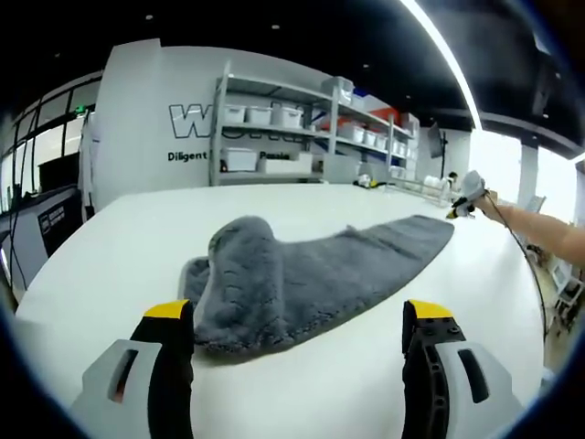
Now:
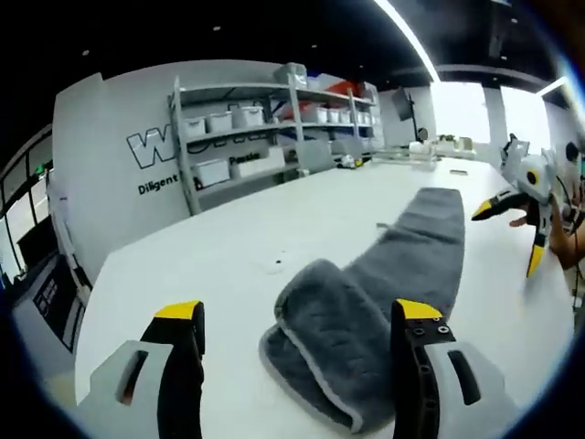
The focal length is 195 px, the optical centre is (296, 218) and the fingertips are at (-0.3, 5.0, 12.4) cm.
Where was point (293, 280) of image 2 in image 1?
[230, 223]
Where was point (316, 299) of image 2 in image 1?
[235, 237]
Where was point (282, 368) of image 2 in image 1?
[191, 282]
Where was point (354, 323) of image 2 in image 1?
[251, 264]
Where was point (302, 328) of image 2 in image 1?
[218, 261]
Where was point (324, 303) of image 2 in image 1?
[239, 241]
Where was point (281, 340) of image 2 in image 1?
[203, 267]
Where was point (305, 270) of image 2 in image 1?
[240, 217]
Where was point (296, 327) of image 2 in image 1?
[216, 260]
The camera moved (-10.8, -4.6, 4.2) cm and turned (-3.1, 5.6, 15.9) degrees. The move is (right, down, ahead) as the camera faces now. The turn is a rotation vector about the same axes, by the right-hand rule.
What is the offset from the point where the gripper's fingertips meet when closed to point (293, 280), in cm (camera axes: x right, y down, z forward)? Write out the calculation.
Match in image 1: (230, 223)
Lens distortion: small
Corrected for the turn = (230, 223) rotated by (3.1, -5.6, -15.9) degrees = (211, 234)
Disparity in x = 211 − 293 = -82 px
Pixels from centre = 211 − 296 = -85 px
Depth = (focal length × move right − pixels from centre × move ahead) / disparity = (195 × (-10.8) − (-85) × 4.2) / (-82) = (-2106 − (-357)) / (-82) = -1749 / (-82) = 21.3 cm
Right of the camera ≈ -0.3 cm
Down from the camera ≈ 7.0 cm
From the fingertips = (right, down, depth) − fingertips = (-0.3, 7.0, 21.3) − (-0.3, 5.0, 12.4) = (0.0, 2.0, 8.9) cm
Is that point where the fingertips would close? no
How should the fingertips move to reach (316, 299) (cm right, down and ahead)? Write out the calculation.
Match in image 1: (235, 237)
Lens distortion: small
Corrected for the turn = (235, 237) rotated by (3.1, -5.6, -15.9) degrees = (220, 246)
Disparity in x = 220 − 316 = -96 px
Pixels from centre = 220 − 296 = -76 px
Depth = (focal length × move right − pixels from centre × move ahead) / disparity = (195 × (-10.8) − (-76) × 4.2) / (-96) = (-2106 − (-319.2)) / (-96) = -1786.8 / (-96) = 18.6 cm
Right of the camera ≈ 2.0 cm
Down from the camera ≈ 8.3 cm
From the fingertips = (right, down, depth) − fingertips = (2.0, 8.3, 18.6) − (-0.3, 5.0, 12.4) = (2.3, 3.3, 6.2) cm
Is that point where the fingertips would close? no
